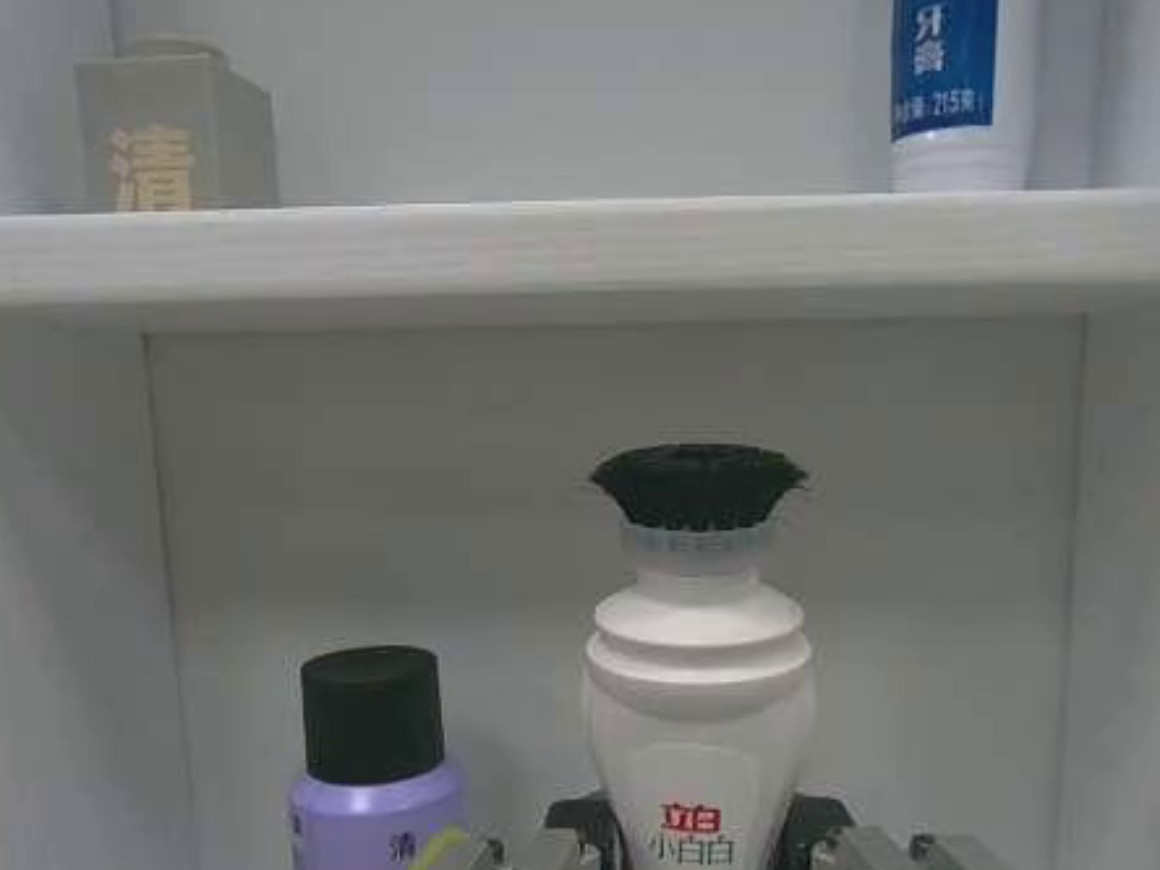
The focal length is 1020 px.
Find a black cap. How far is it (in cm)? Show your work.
Location: (367, 701)
Edges: (303, 720), (439, 711)
Apparent size = sqrt((439 - 303)^2 + (720 - 711)^2) = 136 px
Actual size: about 3.2 cm
Depth = focal length * actual size / apparent size = 1020 * 3.2 / 136 = 24.0 cm
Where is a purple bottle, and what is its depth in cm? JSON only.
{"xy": [380, 792], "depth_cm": 24.2}
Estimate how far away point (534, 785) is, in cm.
30.5
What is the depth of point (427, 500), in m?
0.291
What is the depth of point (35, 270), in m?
0.194
